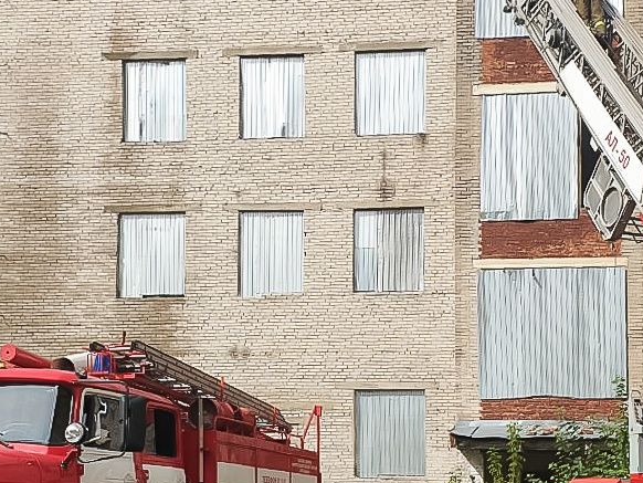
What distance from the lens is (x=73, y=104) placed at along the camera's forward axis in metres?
28.8

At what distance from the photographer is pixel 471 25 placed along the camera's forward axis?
90.7 feet

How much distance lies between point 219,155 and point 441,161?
4178mm

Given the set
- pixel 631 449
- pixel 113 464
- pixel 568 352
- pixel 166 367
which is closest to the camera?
pixel 113 464

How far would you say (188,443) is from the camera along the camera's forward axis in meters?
12.8

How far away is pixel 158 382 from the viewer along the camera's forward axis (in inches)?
507

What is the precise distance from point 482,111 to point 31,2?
906 cm

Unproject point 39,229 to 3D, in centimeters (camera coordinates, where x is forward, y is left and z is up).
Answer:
(2855, 543, 23)

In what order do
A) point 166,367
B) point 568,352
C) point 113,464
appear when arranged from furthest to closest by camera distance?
point 568,352
point 166,367
point 113,464

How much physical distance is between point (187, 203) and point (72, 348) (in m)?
3.53

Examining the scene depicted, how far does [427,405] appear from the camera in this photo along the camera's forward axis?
27.3 metres

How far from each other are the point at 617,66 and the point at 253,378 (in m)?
11.1

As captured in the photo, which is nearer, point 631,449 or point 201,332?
point 631,449

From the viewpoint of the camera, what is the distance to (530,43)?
89.8 ft

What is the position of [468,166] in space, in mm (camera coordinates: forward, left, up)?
(27416, -2652, 1358)

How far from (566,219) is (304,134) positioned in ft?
16.9

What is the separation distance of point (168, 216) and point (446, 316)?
5.57 metres

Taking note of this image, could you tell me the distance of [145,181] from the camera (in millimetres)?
28504

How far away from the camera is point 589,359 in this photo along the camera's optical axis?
1043 inches

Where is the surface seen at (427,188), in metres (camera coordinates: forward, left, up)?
(27.98, -1.94, 0.98)

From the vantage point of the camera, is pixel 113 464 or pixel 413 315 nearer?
pixel 113 464

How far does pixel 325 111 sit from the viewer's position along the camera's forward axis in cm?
2842

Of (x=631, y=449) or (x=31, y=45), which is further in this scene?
(x=31, y=45)
